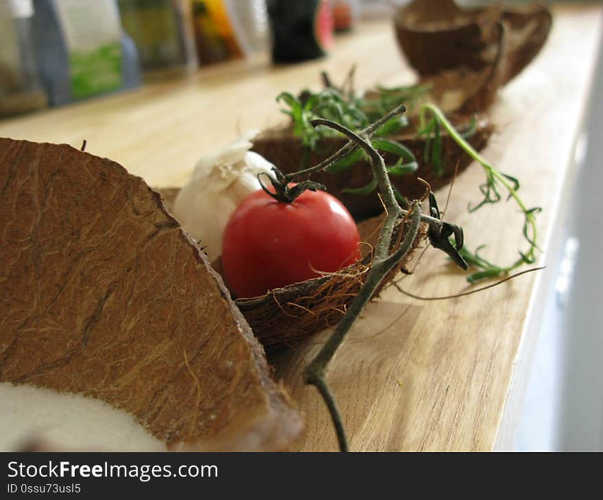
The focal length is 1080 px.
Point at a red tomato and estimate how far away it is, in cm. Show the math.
Pixel: (286, 242)
Edges: (222, 258), (355, 224)
Apparent size = sqrt((355 - 222)^2 + (258 - 224)^2) = 137 px
Real size: about 5.7 cm
Distance from the camera = focal length * real size / apparent size = 1080 * 5.7 / 137 = 44.9 cm
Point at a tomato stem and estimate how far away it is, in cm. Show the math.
Pixel: (379, 257)
Edges: (341, 448), (404, 109)
Apparent size = sqrt((404 - 341)^2 + (448 - 109)^2) = 345 px
Real size: about 11.9 cm
Distance from the camera = focal length * real size / apparent size = 1080 * 11.9 / 345 = 37.3 cm
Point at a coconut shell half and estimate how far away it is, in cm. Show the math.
Pixel: (312, 294)
Edges: (242, 311), (423, 241)
Apparent size = sqrt((423 - 242)^2 + (311 - 241)^2) = 194 px
Real size: about 7.7 cm
Distance from the camera = focal length * real size / apparent size = 1080 * 7.7 / 194 = 42.9 cm
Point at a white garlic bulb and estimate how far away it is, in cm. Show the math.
Pixel: (218, 192)
Edges: (191, 235), (254, 134)
Apparent size = sqrt((254 - 191)^2 + (235 - 134)^2) = 119 px
Real size: about 5.7 cm
Distance from the camera = focal length * real size / apparent size = 1080 * 5.7 / 119 = 51.7 cm
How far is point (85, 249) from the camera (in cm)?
42.3
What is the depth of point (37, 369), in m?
0.430
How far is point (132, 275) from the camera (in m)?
0.414
